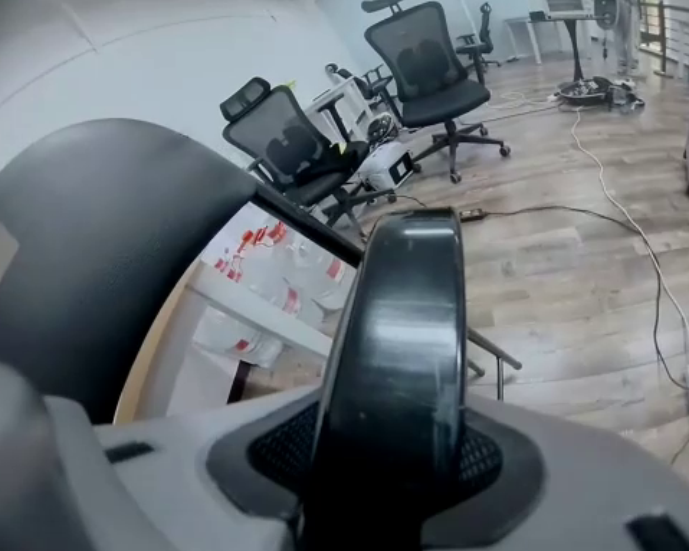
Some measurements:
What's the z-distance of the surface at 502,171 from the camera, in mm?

1016 mm or so.

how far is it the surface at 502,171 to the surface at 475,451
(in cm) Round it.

Approximately 147 cm.

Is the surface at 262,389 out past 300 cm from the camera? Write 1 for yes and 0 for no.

0

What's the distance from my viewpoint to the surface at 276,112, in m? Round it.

I'd say 1.28 m.

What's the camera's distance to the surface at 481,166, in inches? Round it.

Approximately 45 in.

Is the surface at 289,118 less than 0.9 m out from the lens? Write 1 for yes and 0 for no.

0

